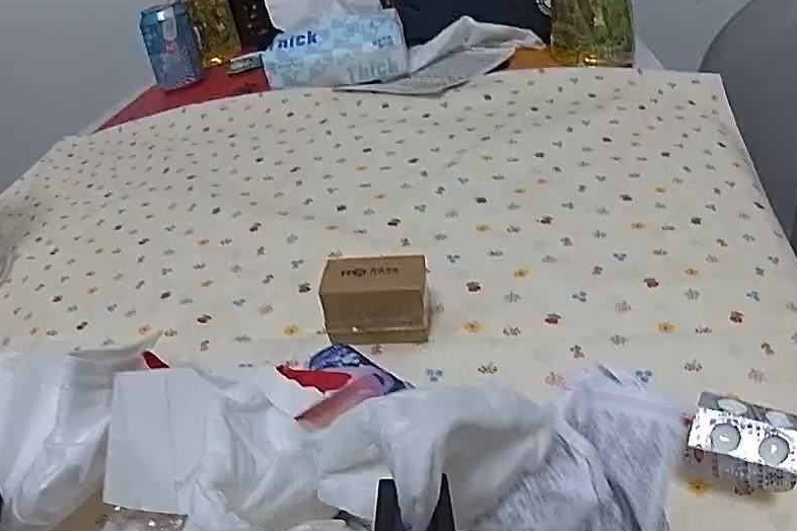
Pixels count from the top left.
Distance (the blister pack at (749, 443), the brown box at (373, 298)): 16.4 cm
the brown box aperture needed: 4.8 cm
nearer item, the brown box vs the blister pack: the blister pack
the white plastic bag depth estimate: 16.0 cm
